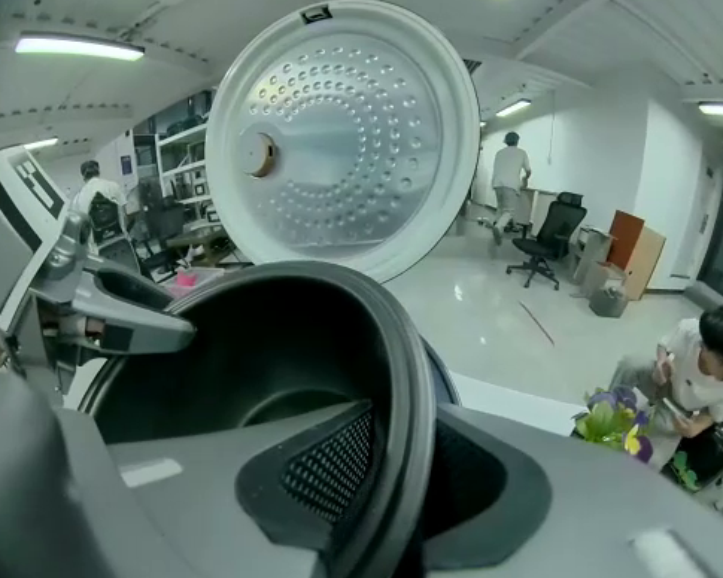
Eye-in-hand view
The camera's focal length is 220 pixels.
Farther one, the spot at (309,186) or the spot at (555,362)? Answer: the spot at (555,362)
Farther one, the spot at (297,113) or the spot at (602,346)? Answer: the spot at (602,346)
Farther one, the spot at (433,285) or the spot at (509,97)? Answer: the spot at (509,97)
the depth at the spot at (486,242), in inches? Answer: 126.3 in
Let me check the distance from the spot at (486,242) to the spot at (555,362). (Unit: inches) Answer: 99.5 in
